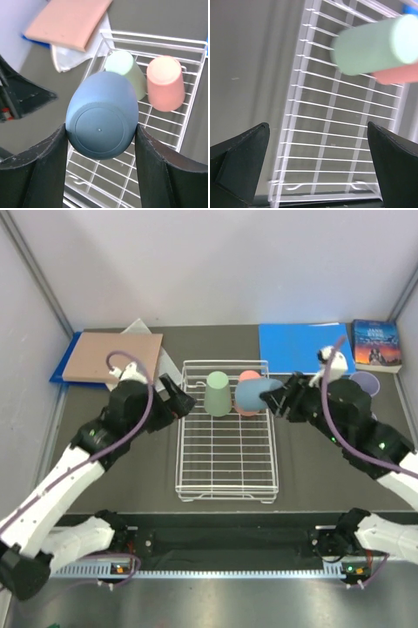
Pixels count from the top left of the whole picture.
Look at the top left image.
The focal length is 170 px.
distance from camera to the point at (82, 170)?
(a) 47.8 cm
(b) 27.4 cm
a
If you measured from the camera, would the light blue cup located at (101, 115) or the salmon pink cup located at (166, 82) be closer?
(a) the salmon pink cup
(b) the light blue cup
b
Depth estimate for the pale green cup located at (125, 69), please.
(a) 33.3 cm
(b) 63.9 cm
a
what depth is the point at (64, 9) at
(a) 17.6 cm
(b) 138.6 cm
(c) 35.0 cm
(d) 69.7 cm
d
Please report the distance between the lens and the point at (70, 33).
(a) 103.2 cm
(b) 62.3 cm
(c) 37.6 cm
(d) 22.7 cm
b
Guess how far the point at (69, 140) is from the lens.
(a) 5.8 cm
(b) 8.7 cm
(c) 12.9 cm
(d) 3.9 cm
c
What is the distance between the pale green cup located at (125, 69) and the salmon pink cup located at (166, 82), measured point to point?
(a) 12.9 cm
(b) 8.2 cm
b
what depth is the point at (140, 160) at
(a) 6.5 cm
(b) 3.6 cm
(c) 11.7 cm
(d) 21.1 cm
c
